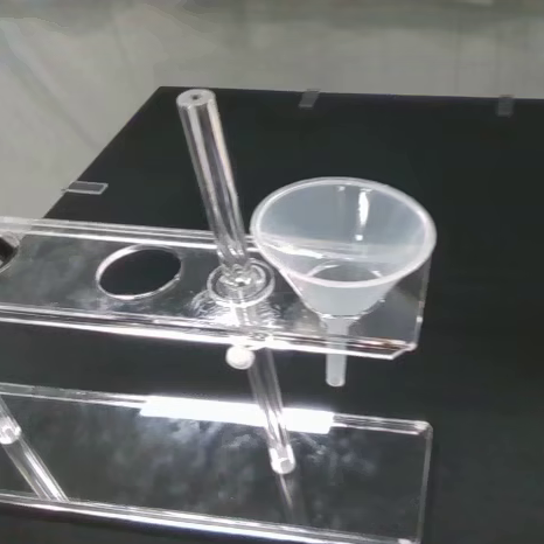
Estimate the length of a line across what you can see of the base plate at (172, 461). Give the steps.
Real size ~ 31.1 cm
Opposite edges: (2, 444), (425, 488)
Apparent size = sqrt((425 - 2)**2 + (488 - 444)**2) = 425 px
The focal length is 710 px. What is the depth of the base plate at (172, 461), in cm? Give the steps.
Depth = focal length * real size / apparent size = 710 * 31.1 / 425 = 52.0 cm
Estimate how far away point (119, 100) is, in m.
1.218
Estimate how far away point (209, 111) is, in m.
0.312
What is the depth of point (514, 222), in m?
0.703
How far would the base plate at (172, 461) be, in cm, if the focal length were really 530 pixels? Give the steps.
Depth = focal length * real size / apparent size = 530 * 31.1 / 425 = 38.8 cm
